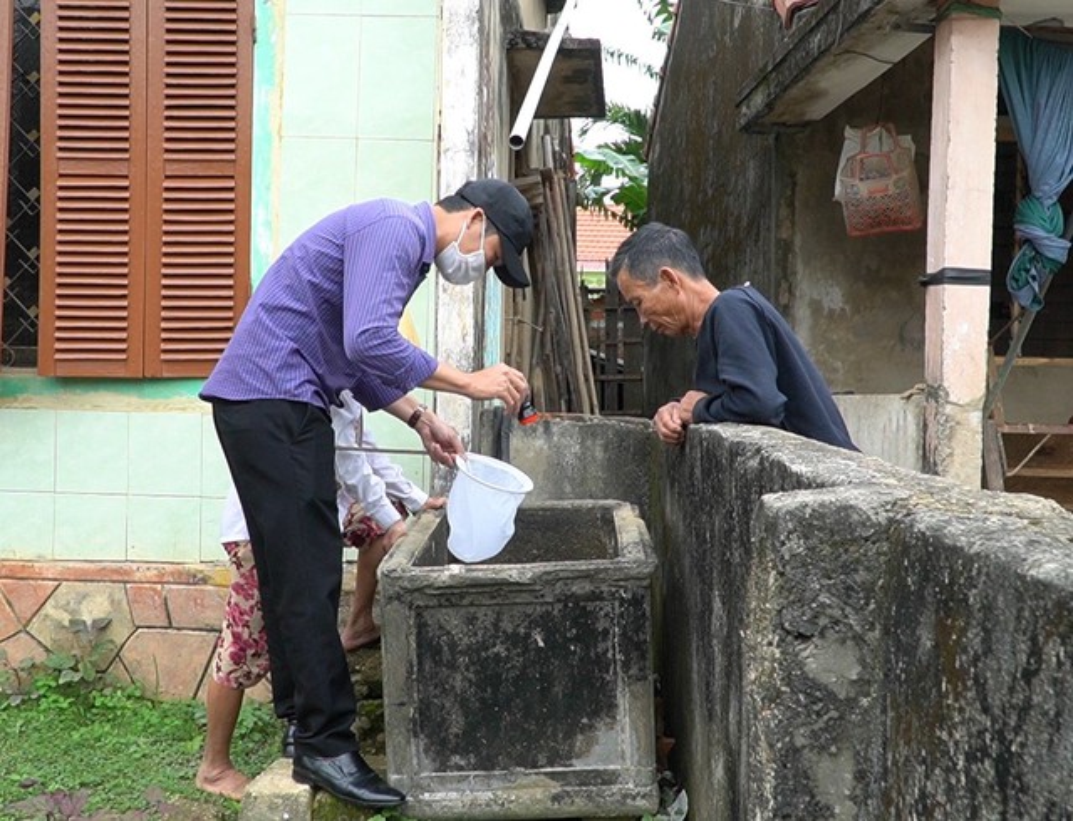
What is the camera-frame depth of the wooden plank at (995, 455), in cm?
579.3
